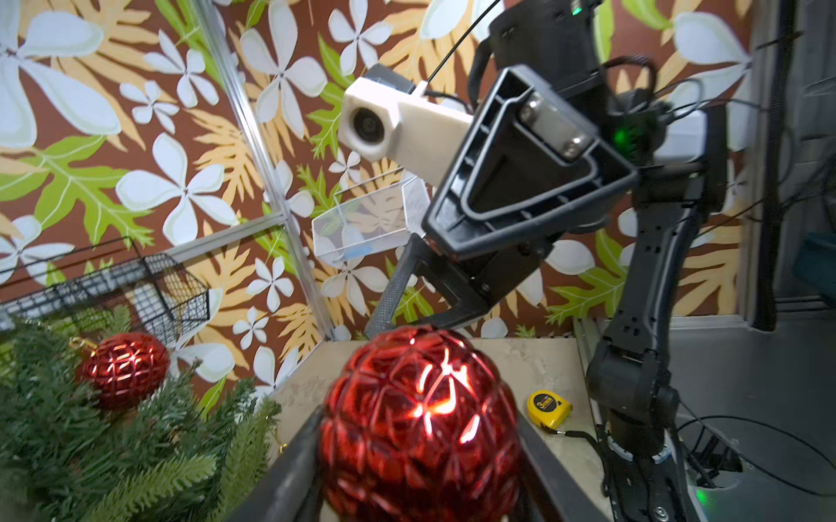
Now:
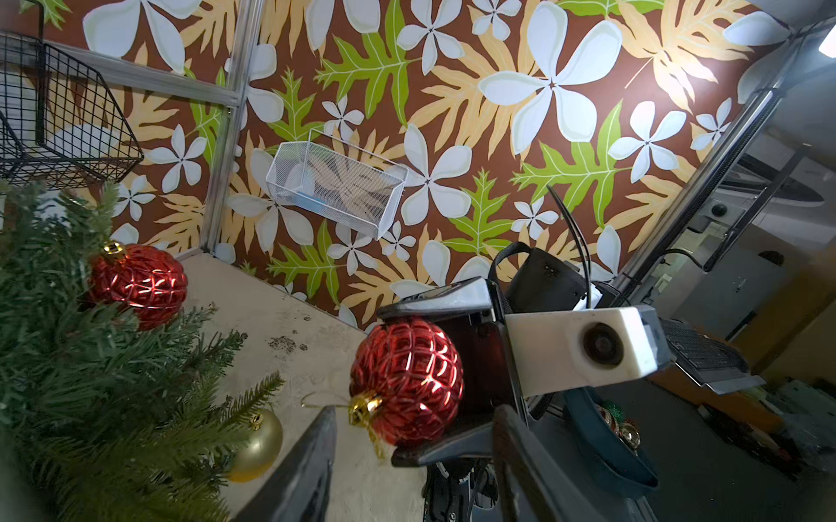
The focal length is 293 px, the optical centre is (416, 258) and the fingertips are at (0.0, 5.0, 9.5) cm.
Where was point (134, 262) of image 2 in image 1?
[102, 349]
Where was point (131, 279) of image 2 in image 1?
[99, 357]
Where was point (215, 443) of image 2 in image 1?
[177, 474]
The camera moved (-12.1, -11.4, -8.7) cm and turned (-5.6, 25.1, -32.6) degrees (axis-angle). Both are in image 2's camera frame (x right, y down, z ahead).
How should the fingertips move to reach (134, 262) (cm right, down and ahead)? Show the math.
Same point in image 1: (102, 349)
Lens distortion: small
Corrected for the turn = (102, 349) rotated by (5.6, -25.1, 32.6) degrees = (-490, -67)
Disparity in x = -490 − 134 = -624 px
Pixels from centre = -490 − 416 = -906 px
Depth = (focal length × move right − pixels from centre × move ahead) ÷ disparity = (293 × (-12.1) − (-906) × (-8.7)) ÷ (-624) = (-3545.3 − 7882.2) ÷ (-624) = -11427.5 ÷ (-624) = 18.3 cm
Right of the camera = (x − centre x) × depth ÷ focal length = (134 − 416) × 18.3 ÷ 293 = -17.6 cm
Down from the camera = (y − centre y) × depth ÷ focal length = (262 − 258) × 18.3 ÷ 293 = 0.2 cm
From the fingertips = (right, down, depth) − fingertips = (-17.6, 0.2, 18.3) − (0.0, 5.0, 9.5) = (-17.6, -4.8, 8.8) cm
Between the fingers? no
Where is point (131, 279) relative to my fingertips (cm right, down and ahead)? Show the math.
Same point in image 1: (99, 357)
Lens distortion: small
Corrected for the turn = (99, 357) rotated by (5.6, -25.1, 32.6) degrees = (-516, -58)
Disparity in x = -516 − 131 = -647 px
Pixels from centre = -516 − 416 = -932 px
Depth = (focal length × move right − pixels from centre × move ahead) ÷ disparity = (293 × (-12.1) − (-932) × (-8.7)) ÷ (-647) = (-3545.3 − 8108.4) ÷ (-647) = -11653.7 ÷ (-647) = 18.0 cm
Right of the camera = (x − centre x) × depth ÷ focal length = (131 − 416) × 18.0 ÷ 293 = -17.5 cm
Down from the camera = (y − centre y) × depth ÷ focal length = (279 − 258) × 18.0 ÷ 293 = 1.3 cm
From the fingertips = (right, down, depth) − fingertips = (-17.5, 1.3, 18.0) − (0.0, 5.0, 9.5) = (-17.5, -3.7, 8.5) cm
Between the fingers? no
